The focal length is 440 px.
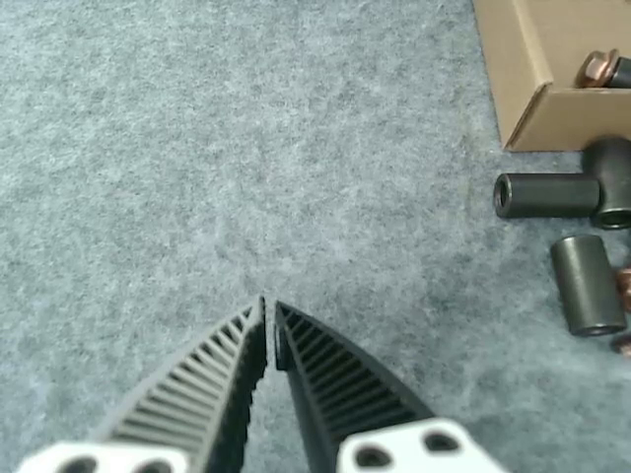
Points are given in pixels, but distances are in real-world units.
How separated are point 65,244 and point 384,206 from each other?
14.1 cm

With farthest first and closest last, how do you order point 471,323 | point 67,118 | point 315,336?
point 67,118 → point 471,323 → point 315,336

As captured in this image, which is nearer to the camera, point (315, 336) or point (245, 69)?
point (315, 336)

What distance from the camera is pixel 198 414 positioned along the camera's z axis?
0.085 m

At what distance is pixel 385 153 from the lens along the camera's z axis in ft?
0.660

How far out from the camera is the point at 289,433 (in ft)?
0.512

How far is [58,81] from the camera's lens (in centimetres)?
24.3

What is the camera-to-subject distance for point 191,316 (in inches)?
6.99

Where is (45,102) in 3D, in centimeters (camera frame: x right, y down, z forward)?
(-14.2, -7.3, 23.6)

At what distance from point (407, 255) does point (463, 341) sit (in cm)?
3.9

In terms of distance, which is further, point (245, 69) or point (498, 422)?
point (245, 69)

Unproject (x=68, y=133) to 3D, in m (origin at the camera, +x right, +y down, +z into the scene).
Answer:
(-0.124, -0.054, 0.225)

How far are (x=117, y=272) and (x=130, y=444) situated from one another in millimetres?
126

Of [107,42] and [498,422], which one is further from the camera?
[107,42]

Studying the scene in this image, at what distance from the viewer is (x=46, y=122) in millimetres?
230

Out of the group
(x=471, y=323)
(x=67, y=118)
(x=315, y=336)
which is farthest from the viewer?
(x=67, y=118)

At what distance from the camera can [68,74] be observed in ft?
0.803

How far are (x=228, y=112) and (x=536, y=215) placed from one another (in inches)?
5.82

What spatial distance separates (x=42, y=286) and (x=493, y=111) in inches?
8.38

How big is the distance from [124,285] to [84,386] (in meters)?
0.041

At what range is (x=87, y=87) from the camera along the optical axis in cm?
23.9

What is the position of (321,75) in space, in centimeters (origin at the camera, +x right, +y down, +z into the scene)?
(0.4, -8.3, 22.4)

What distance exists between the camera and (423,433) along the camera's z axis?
76 millimetres
